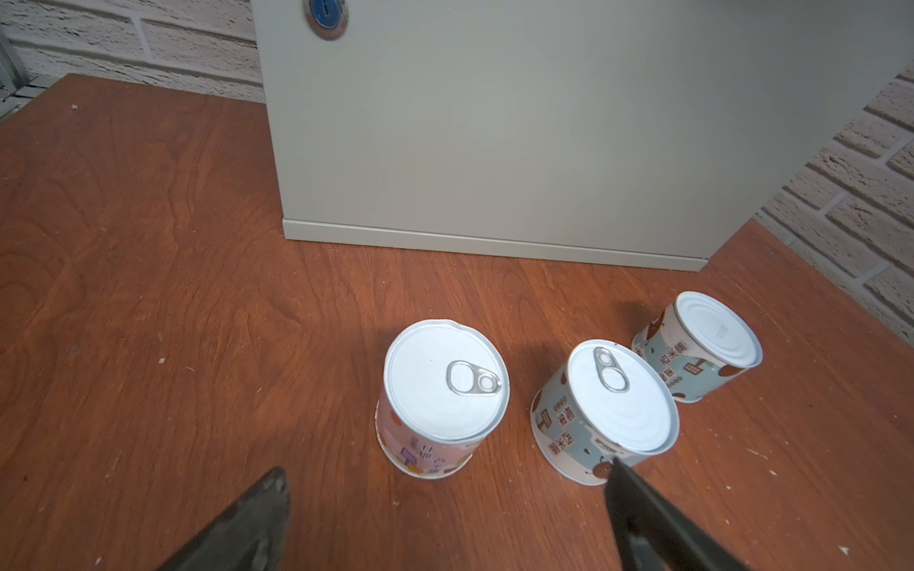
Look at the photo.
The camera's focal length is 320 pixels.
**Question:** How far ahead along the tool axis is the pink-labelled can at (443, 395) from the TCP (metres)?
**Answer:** 0.077

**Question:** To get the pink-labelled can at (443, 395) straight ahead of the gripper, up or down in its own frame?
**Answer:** down

